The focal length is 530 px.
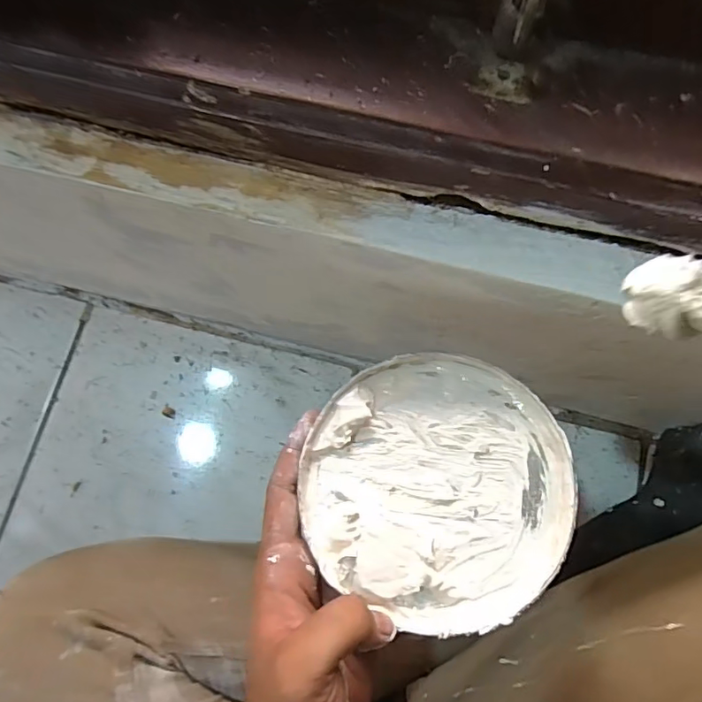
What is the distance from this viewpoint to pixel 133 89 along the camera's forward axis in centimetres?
28.2

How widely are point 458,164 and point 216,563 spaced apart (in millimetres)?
330

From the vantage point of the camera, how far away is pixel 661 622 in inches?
13.70

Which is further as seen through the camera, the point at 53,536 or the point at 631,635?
the point at 53,536

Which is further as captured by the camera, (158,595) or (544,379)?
(544,379)

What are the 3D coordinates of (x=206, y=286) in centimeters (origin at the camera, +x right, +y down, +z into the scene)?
(-12.7, -5.6, 46.7)

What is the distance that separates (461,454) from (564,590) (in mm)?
201

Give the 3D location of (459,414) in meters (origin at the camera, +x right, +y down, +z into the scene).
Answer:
(0.066, 0.038, 0.322)

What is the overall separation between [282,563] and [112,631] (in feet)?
0.43

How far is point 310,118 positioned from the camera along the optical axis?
10.63 inches

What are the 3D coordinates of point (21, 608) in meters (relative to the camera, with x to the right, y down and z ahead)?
(-0.203, 0.159, 0.328)

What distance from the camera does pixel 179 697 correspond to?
1.087ft

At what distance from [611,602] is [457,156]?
0.34 meters

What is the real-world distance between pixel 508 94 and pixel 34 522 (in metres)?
0.58

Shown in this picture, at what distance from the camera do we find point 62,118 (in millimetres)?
315

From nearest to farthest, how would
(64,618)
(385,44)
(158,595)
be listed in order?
1. (385,44)
2. (64,618)
3. (158,595)

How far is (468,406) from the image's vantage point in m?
0.32

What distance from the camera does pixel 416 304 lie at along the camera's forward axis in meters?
0.36

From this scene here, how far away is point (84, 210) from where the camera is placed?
1.146ft

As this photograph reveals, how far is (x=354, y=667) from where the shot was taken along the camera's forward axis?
305 mm

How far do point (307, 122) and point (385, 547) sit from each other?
9.02 inches

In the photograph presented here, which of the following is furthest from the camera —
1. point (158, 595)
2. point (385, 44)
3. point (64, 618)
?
point (158, 595)

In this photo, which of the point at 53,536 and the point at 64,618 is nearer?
the point at 64,618
